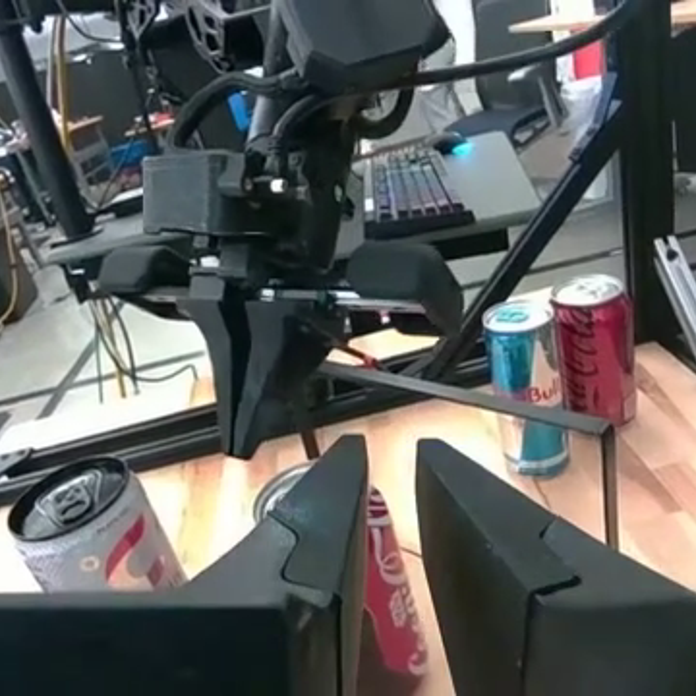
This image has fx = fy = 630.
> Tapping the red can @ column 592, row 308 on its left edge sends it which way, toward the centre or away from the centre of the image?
away from the centre
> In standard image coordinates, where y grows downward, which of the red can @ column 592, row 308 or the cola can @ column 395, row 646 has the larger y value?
the cola can
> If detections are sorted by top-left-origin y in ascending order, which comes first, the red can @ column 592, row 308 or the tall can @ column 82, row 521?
the red can
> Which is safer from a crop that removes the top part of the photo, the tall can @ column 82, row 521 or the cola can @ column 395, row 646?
the cola can
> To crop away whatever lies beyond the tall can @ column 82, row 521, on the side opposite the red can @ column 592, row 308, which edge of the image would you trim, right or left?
left
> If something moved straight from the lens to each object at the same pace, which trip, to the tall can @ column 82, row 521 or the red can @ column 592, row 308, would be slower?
the red can
